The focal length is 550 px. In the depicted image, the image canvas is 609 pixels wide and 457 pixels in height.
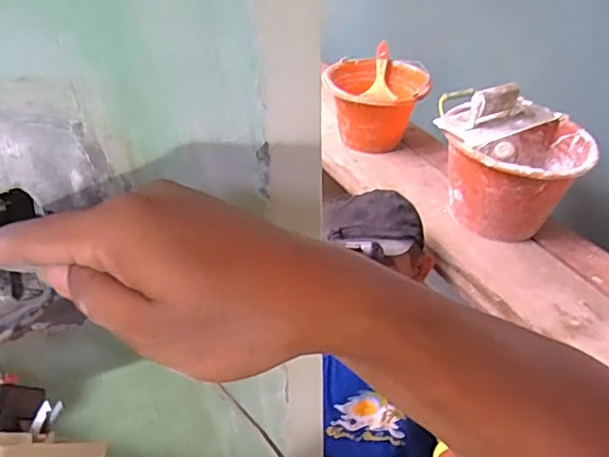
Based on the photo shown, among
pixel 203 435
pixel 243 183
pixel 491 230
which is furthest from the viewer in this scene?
pixel 491 230

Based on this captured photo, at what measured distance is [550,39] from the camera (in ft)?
4.98

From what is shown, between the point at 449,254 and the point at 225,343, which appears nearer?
the point at 225,343

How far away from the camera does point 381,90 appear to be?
1.41m

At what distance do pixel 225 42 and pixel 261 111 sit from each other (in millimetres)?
39

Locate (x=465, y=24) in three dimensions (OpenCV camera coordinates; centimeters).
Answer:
(53.6, -68.1, 184.4)

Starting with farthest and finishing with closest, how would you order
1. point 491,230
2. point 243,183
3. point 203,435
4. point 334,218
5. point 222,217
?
point 491,230 > point 334,218 > point 203,435 > point 243,183 > point 222,217

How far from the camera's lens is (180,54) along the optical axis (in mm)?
236

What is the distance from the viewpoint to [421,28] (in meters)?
2.02

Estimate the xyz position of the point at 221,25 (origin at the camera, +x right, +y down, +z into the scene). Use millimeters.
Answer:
(-35, -86, 236)

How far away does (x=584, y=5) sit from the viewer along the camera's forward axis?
1376mm

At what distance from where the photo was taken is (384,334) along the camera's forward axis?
221 millimetres

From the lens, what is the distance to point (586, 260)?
108.7cm

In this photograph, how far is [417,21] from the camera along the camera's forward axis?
6.621ft

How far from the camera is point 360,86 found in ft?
4.66

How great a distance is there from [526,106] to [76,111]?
1.08 metres

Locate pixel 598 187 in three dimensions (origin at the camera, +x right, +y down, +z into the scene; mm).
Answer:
(780, -108, 1469)

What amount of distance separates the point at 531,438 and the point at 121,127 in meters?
0.23

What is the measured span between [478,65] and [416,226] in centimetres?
114.3

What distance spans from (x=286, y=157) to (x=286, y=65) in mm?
51

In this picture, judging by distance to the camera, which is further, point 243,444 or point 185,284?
point 243,444

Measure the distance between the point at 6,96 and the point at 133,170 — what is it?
61mm

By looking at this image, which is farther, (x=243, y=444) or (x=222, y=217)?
(x=243, y=444)
